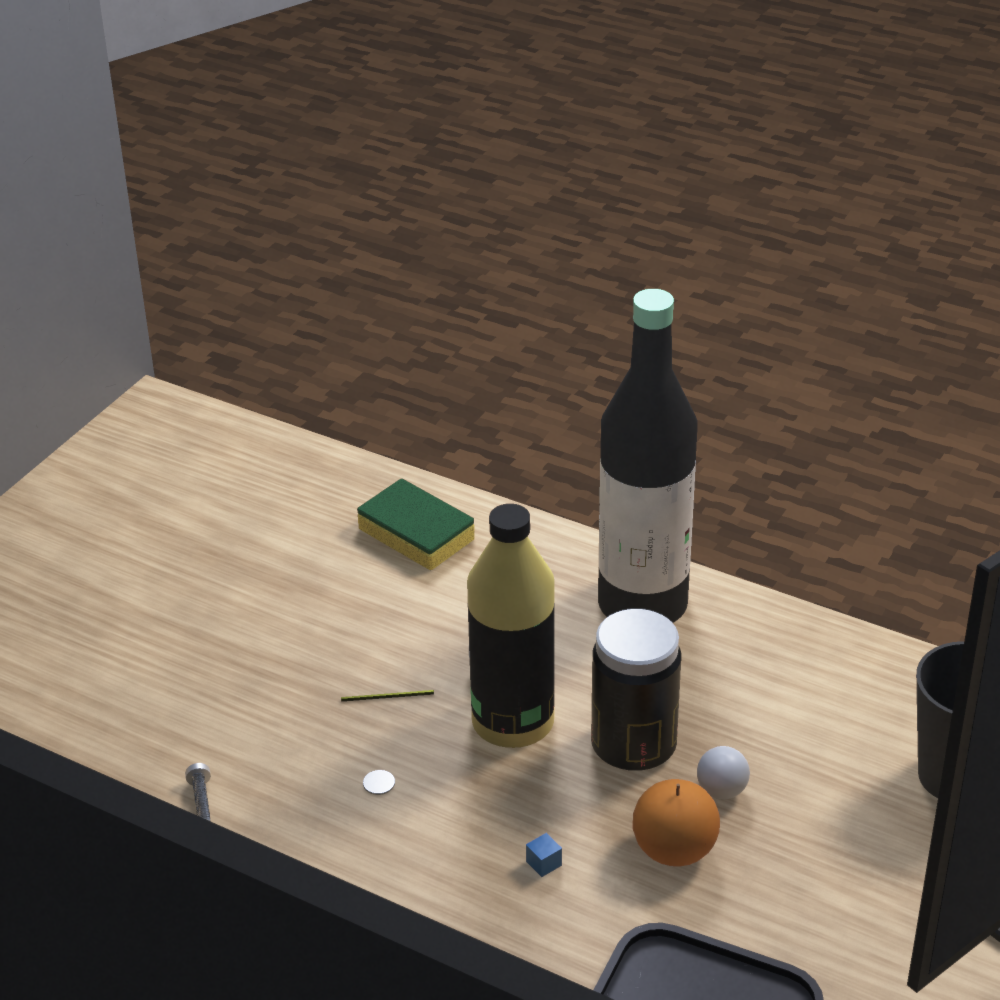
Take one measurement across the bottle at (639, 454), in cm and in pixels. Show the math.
Physical size ≈ 7.4 cm
Endpoints: (600, 452), (695, 457)
Size in the image = √((695 - 600)² + (457 - 452)²) = 95 px
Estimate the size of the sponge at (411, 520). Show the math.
Physical size ≈ 9.3 cm
Endpoints: (372, 498), (460, 549)
Size in the image = √((460 - 372)² + (549 - 498)²) = 102 px
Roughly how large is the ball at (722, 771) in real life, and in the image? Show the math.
Physical size ≈ 3.8 cm
Endpoints: (705, 754), (741, 790)
Size in the image = √((741 - 705)² + (790 - 754)²) = 51 px
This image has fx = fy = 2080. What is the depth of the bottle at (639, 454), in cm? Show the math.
Depth = focal length · physical size / size in the image = 2080 · 7.4 / 95 = 162.0 cm
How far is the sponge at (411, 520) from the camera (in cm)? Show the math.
Depth = focal length · physical size / size in the image = 2080 · 9.3 / 102 = 189.6 cm
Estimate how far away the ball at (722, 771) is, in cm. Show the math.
Depth = focal length · physical size / size in the image = 2080 · 3.8 / 51 = 155.0 cm
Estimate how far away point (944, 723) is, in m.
1.512
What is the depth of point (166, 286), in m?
3.505
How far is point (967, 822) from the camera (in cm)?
119.4
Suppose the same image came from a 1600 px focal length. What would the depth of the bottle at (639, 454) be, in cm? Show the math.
Depth = focal length · physical size / size in the image = 1600 · 7.4 / 95 = 124.6 cm
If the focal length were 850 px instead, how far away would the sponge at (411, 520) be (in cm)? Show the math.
Depth = focal length · physical size / size in the image = 850 · 9.3 / 102 = 77.5 cm
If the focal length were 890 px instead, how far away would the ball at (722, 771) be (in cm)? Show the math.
Depth = focal length · physical size / size in the image = 890 · 3.8 / 51 = 66.3 cm
